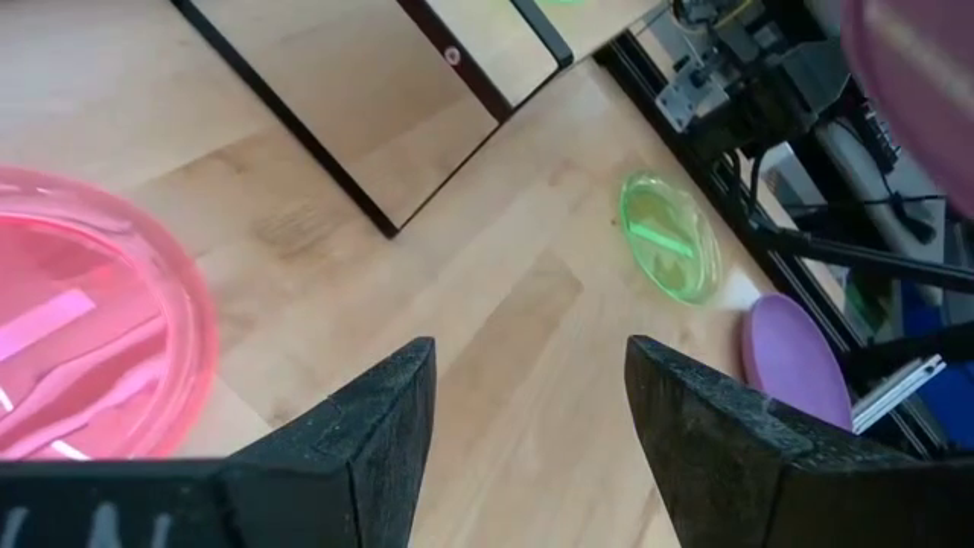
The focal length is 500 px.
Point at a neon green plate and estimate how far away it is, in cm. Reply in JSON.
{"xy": [667, 230], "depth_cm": 52.6}
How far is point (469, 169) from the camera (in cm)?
39.1
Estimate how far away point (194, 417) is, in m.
0.23
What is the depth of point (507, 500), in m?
0.31
